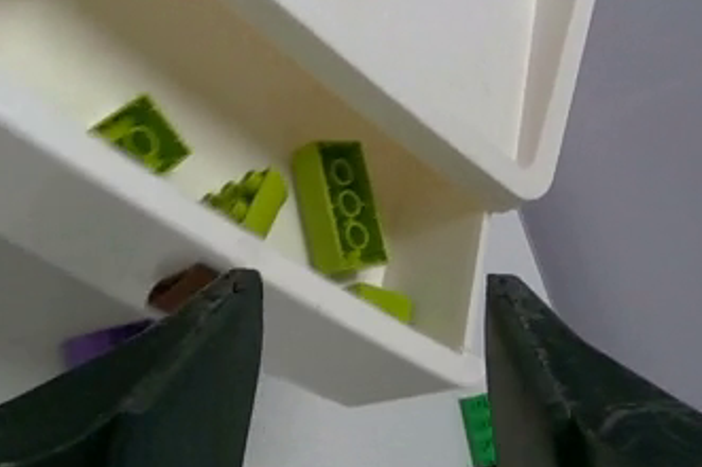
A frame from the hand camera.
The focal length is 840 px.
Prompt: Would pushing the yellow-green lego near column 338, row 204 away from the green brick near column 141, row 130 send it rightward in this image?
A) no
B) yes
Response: B

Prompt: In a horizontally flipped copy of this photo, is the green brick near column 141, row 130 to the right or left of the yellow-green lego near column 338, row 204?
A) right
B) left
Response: A

